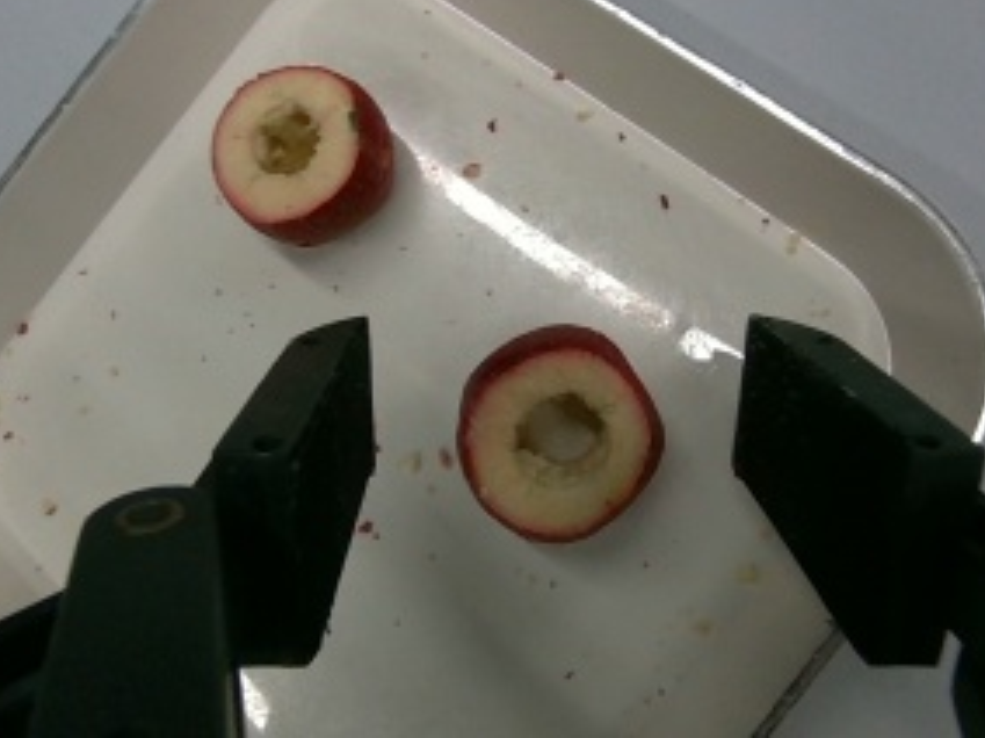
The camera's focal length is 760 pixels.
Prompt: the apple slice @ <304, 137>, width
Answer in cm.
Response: 3.0

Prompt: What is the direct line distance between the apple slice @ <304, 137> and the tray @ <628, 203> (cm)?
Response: 5.6

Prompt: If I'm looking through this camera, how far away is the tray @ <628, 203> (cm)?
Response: 12.8

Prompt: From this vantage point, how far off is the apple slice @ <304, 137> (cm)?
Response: 12.7

